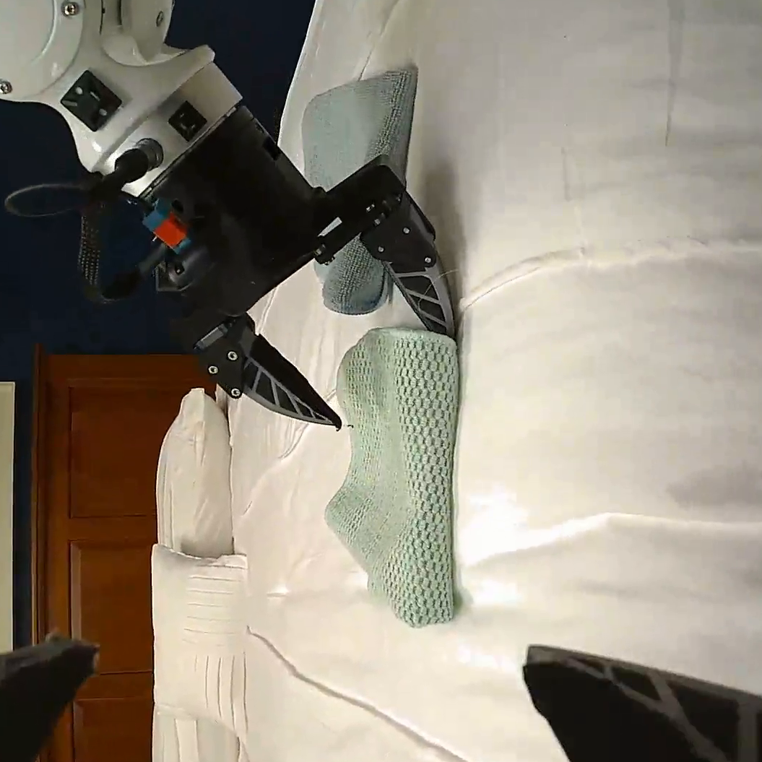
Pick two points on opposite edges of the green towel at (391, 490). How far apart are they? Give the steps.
True span ≈ 15.5 cm
Opposite edges: (389, 605), (394, 327)
Apparent span = √((394 - 389)² + (605 - 327)²) = 278 px
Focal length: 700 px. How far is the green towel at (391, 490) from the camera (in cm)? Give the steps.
Depth = focal length × true span / apparent span = 700 × 15.5 / 278 = 39.0 cm
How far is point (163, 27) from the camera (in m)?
0.296
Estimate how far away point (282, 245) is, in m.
0.325
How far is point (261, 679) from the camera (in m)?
1.018
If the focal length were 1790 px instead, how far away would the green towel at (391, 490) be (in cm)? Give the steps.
Depth = focal length × true span / apparent span = 1790 × 15.5 / 278 = 99.8 cm
